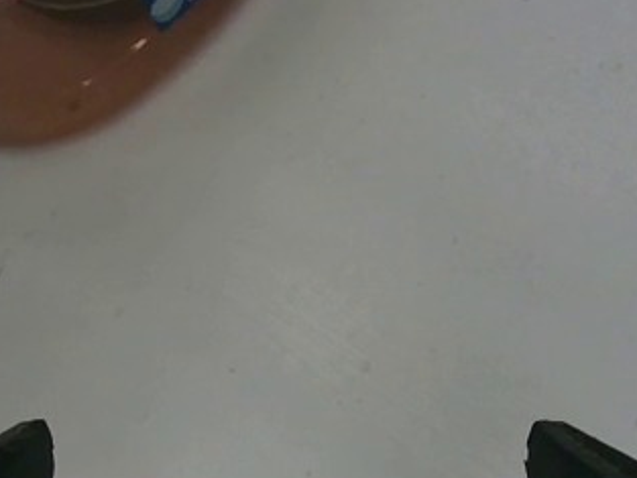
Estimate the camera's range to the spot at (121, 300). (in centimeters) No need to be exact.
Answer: 49
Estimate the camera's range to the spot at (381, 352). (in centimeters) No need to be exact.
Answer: 44
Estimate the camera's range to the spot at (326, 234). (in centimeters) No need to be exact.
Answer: 48
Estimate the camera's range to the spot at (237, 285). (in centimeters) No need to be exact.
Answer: 48
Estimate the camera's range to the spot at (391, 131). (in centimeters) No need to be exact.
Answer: 50
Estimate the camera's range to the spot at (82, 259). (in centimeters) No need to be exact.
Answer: 51
